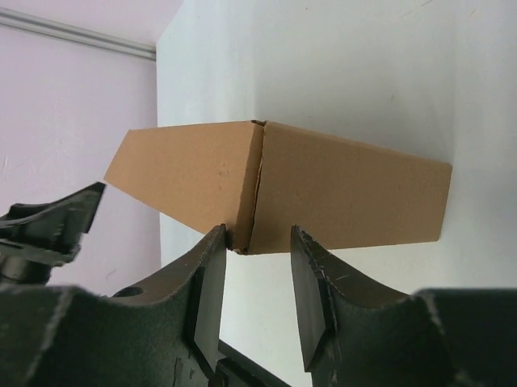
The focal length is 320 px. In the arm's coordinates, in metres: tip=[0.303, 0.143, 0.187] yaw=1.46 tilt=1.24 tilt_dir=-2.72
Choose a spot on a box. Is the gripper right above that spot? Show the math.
Box: pixel (323, 189)
Spot straight below the gripper: (279, 230)
Offset right in the picture ≈ 0.004 m
Offset up in the picture ≈ 0.022 m
Picture right, in the arm's axes = (cos(yaw), sin(yaw)) = (cos(1.46), sin(1.46)) = (0.111, 0.994)
Picture up, in the arm's axes = (-sin(yaw), cos(yaw)) = (-0.994, 0.111)
Move = offset right × picture right + offset up × picture up = 0.004 × (0.111, 0.994) + 0.022 × (-0.994, 0.111) = (-0.021, 0.006) m
New position = tip + move = (0.303, 0.143) + (-0.021, 0.006) = (0.282, 0.149) m
Distance to move = √((-0.021)² + 0.006²) = 0.022 m
Lined up (within 0.02 m)? 0.022 ≥ 0.02, so no
